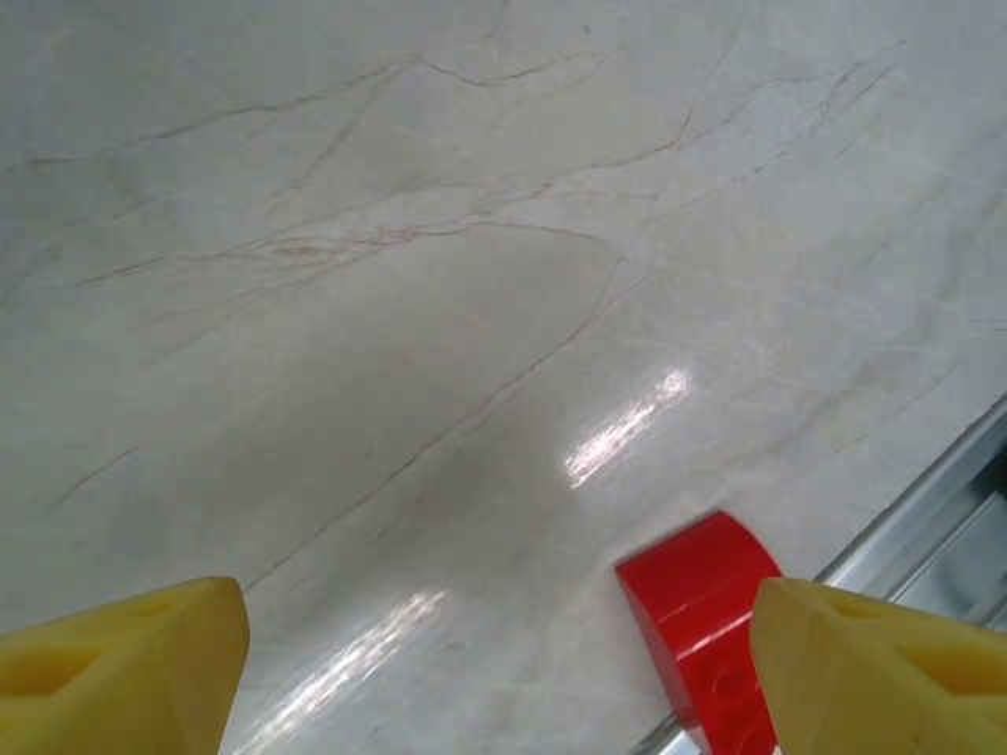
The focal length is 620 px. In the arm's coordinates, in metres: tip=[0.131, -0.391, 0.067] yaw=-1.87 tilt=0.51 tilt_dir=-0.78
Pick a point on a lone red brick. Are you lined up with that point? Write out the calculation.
Lone red brick: pixel (700, 622)
Where the gripper would land: (445, 535)
Error right in the image ≈ 0.053 m
Error up in the image ≈ -0.018 m
Image right, in the arm's axes = (cos(yaw), sin(yaw)) = (cos(-1.87), sin(-1.87)) = (-0.295, -0.956)
Image up, in the arm's axes = (-sin(yaw), cos(yaw)) = (0.956, -0.295)
Move = error right × image right + error up × image up = 0.053 × (-0.295, -0.956) + (-0.018) × (0.956, -0.295) = (-0.033, -0.045) m
Target = tip + move = (0.131, -0.391) + (-0.033, -0.045) = (0.098, -0.436) m
Distance to move = √((-0.033)² + (-0.045)²) = 0.056 m
Lined up (within 0.02 m)? 0.056 ≥ 0.02, so no
